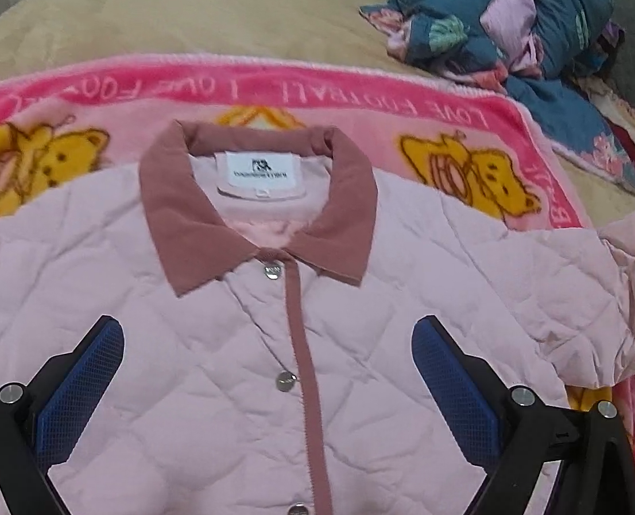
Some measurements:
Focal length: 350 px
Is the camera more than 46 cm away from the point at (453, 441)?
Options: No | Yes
No
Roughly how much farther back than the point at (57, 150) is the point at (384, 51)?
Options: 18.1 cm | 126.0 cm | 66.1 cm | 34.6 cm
34.6 cm
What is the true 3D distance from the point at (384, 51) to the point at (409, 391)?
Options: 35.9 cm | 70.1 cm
70.1 cm
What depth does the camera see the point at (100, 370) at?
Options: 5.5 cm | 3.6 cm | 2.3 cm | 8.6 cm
8.6 cm
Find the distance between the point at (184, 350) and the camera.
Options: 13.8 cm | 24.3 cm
24.3 cm
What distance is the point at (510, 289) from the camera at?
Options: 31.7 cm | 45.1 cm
31.7 cm
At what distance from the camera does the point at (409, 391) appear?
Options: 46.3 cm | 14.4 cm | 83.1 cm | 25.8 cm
25.8 cm
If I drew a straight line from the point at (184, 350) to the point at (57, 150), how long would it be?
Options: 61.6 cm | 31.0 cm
31.0 cm
